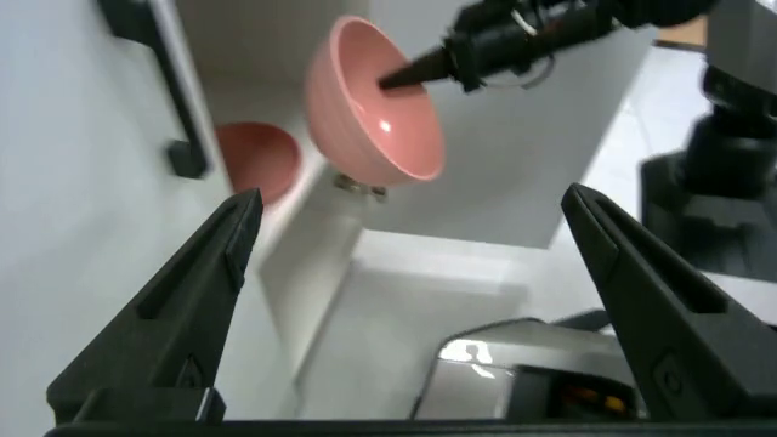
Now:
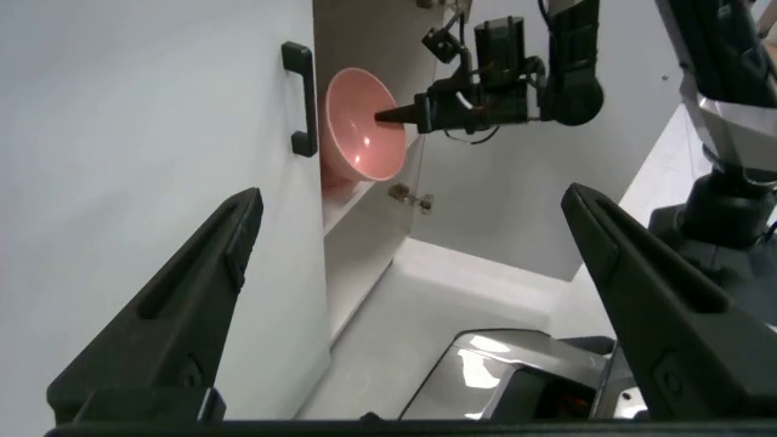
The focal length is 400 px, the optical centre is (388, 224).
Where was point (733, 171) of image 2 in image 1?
[752, 106]
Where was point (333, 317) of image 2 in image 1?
[294, 343]
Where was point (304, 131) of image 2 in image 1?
[182, 140]
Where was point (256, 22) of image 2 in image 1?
out of view
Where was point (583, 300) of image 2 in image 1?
[565, 266]
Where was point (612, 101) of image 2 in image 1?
hidden
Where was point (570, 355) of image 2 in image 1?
[570, 341]
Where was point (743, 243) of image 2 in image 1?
[754, 190]
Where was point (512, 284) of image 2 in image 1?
[486, 260]
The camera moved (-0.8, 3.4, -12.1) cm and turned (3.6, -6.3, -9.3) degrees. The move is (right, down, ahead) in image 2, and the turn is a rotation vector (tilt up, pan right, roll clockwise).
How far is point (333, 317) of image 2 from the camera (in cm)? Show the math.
In image 1: (294, 343)
Lens distortion: small
Corrected for the turn = (294, 343) rotated by (-3.6, 6.3, 9.3) degrees = (318, 355)
Disparity in y = 355 − 317 = 38 px
Pixels from centre = 355 − 224 = 131 px
Depth = (focal length × move down − pixels from centre × move ahead) ÷ disparity = (400 × 3.4 − 131 × (-12.1)) ÷ 38 = (1360 − (-1585.1)) ÷ 38 = 2945.1 ÷ 38 = 77.5 cm
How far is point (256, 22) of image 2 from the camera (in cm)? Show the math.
In image 1: out of view, so can't triangulate
Estimated depth ≈ 26.6 cm
